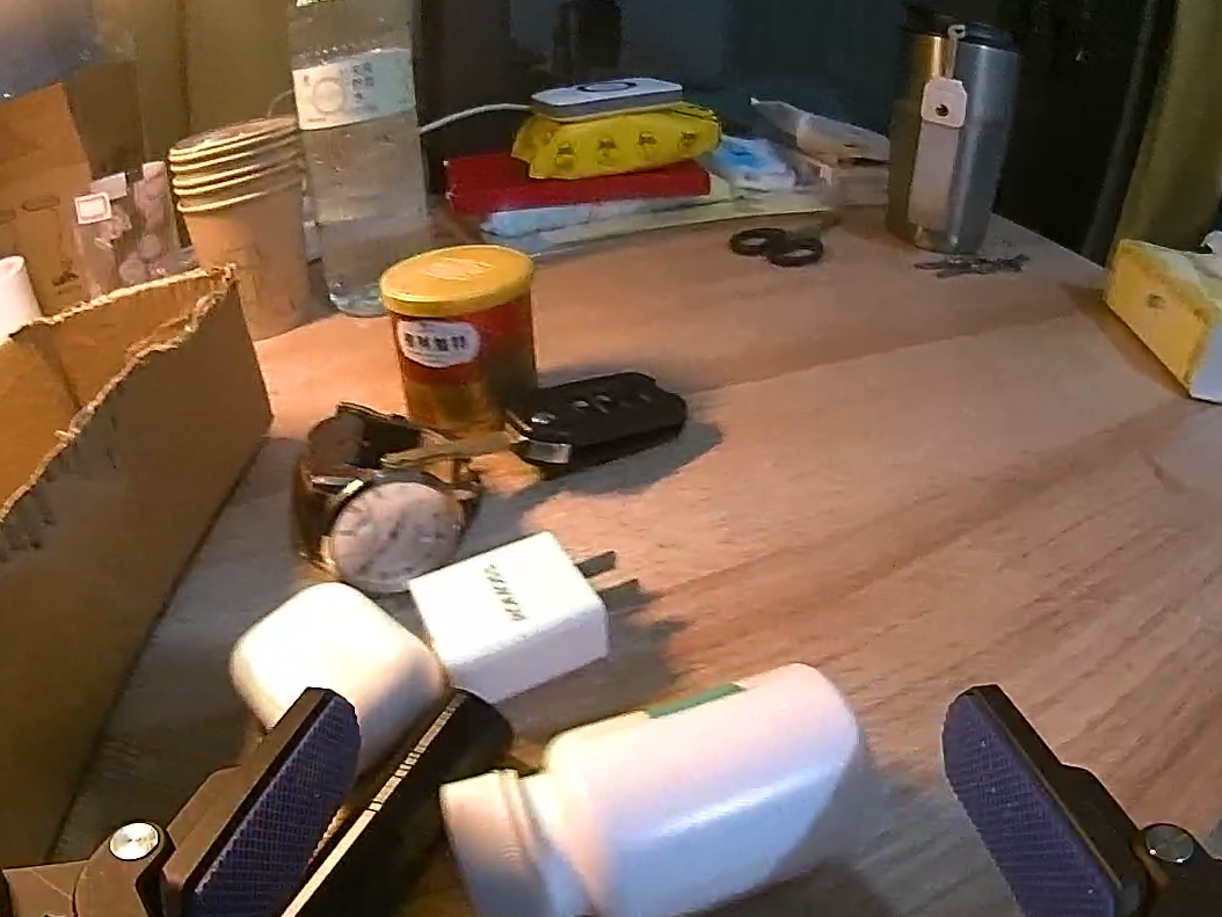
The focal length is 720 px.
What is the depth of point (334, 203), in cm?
32.2
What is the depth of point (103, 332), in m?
0.233
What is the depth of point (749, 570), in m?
0.212
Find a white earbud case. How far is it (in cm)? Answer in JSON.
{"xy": [337, 659], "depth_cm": 15.5}
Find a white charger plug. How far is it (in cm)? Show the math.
Location: (511, 618)
Opposite edges: (435, 650), (592, 586)
Span in pixels = √((592 - 435)² + (650 - 586)²) = 170 px
Actual span ≈ 4.2 cm
Depth = focal length × actual span / span in pixels = 720 × 4.2 / 170 = 17.8 cm
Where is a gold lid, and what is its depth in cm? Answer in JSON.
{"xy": [457, 279], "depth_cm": 23.9}
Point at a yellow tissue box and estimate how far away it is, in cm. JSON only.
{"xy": [1207, 322], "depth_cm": 27.7}
